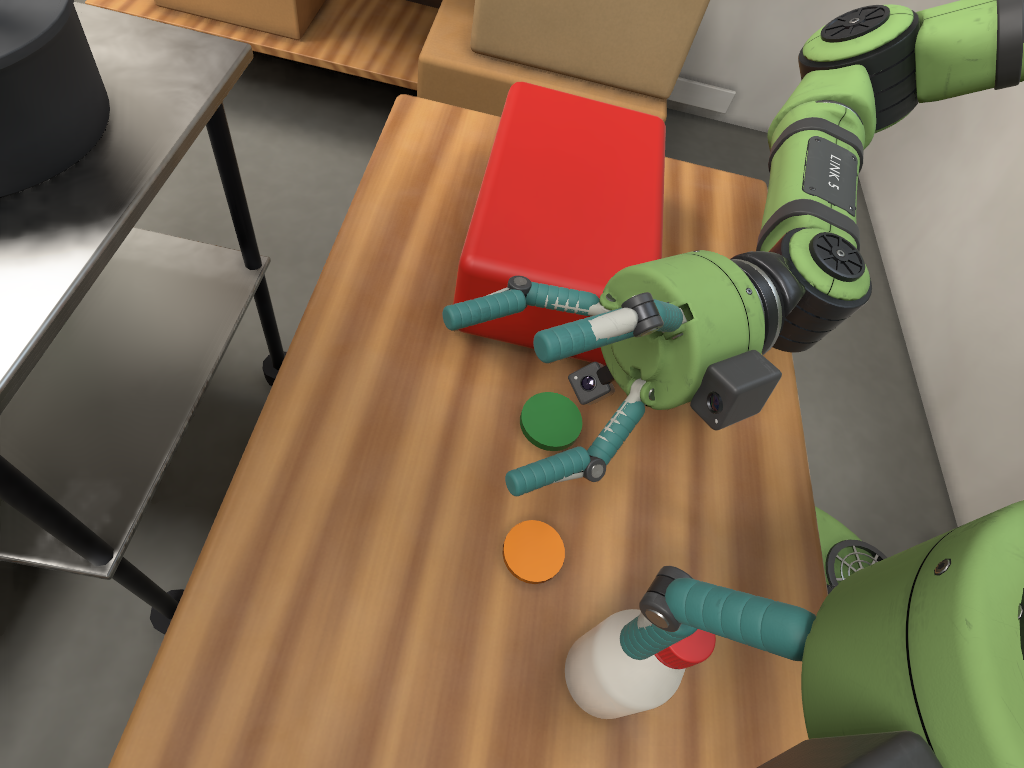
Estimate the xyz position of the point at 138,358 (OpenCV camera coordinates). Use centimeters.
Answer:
(-54.8, -3.7, 89.5)

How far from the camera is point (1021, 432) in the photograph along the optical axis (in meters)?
1.31

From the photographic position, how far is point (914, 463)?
4.906ft

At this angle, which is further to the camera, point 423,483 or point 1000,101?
point 1000,101

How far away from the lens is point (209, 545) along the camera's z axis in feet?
1.32

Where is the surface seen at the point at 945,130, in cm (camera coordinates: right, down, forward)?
(123.7, -72.3, 174.1)

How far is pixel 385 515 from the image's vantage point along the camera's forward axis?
431 millimetres

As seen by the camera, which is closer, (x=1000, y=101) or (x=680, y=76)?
(x=1000, y=101)

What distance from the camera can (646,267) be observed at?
0.33 meters

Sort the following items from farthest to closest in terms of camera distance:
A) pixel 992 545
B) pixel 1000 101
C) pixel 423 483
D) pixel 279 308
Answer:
pixel 1000 101, pixel 279 308, pixel 423 483, pixel 992 545

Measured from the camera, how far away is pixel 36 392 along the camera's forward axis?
33.12 inches

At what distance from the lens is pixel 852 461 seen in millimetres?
1466

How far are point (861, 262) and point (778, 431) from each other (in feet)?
0.64

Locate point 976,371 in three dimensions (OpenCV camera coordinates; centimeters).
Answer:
(110.9, -3.0, 145.7)

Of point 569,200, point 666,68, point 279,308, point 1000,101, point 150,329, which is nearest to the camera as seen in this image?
point 569,200

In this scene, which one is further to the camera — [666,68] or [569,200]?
[666,68]

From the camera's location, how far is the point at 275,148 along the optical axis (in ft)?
5.60

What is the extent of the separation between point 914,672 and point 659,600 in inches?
3.25

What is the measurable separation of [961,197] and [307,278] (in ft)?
5.63

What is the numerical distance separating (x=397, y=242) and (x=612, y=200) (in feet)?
0.66

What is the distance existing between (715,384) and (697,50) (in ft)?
6.75

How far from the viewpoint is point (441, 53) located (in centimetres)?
129.7

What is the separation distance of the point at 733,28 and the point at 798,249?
1930mm
